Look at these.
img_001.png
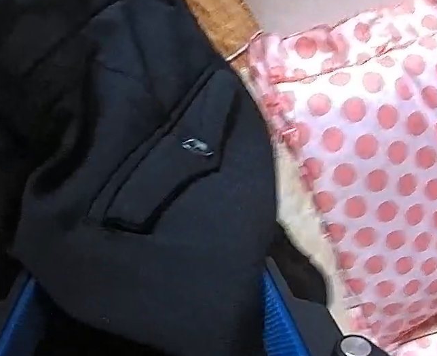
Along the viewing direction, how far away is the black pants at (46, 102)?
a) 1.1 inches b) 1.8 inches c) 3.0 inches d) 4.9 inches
d
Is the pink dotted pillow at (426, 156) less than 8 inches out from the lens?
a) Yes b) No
b
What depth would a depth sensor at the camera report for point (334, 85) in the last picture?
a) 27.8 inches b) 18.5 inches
b
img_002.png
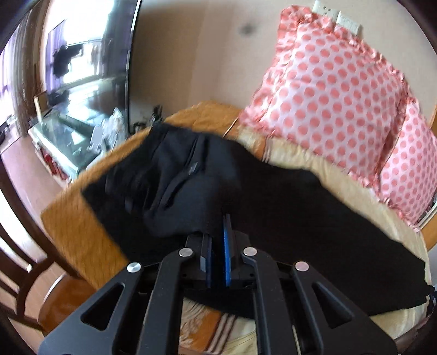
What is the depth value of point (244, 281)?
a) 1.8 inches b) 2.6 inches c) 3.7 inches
b
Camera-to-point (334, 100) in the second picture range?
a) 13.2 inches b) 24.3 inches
a
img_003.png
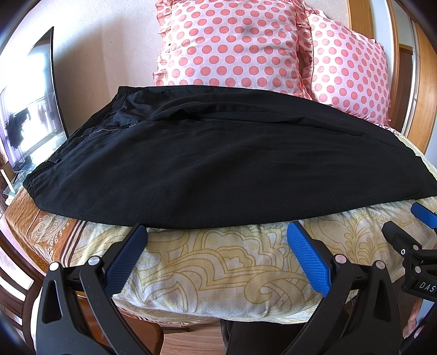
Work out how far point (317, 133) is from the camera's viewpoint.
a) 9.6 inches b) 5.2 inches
a
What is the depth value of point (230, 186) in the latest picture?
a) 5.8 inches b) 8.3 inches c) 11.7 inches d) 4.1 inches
a
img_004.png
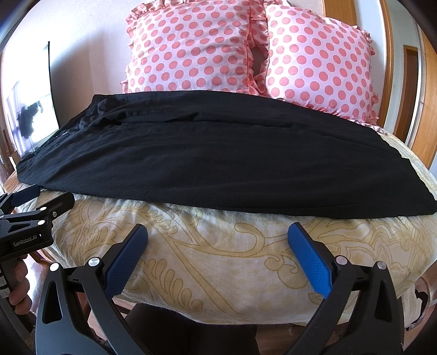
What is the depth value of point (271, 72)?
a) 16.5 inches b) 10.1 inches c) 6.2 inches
a
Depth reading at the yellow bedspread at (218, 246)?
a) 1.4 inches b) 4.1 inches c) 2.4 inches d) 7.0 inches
b
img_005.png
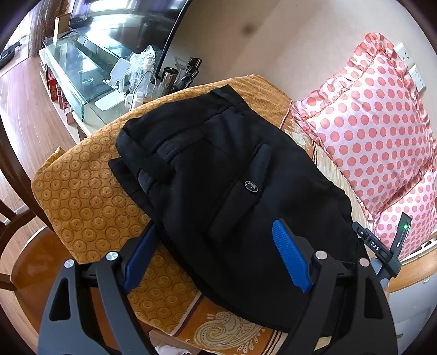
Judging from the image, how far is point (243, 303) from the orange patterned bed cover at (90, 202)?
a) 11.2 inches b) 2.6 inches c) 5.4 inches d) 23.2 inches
c
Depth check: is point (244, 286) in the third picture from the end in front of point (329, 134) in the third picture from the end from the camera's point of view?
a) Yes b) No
a
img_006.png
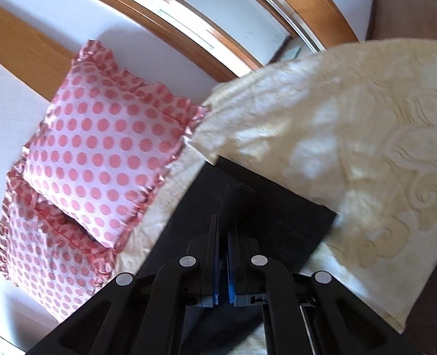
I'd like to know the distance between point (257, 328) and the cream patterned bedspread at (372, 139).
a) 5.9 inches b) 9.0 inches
a
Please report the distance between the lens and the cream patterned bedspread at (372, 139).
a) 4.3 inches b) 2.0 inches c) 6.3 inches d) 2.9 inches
a
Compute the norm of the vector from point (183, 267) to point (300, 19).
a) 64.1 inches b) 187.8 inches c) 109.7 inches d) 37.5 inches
a
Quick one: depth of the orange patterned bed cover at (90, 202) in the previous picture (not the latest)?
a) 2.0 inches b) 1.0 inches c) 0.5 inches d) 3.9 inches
d
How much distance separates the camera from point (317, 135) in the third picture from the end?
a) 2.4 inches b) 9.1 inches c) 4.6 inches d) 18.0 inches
b
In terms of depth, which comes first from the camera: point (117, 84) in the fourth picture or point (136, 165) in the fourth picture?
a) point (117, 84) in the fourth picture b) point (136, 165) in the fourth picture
b
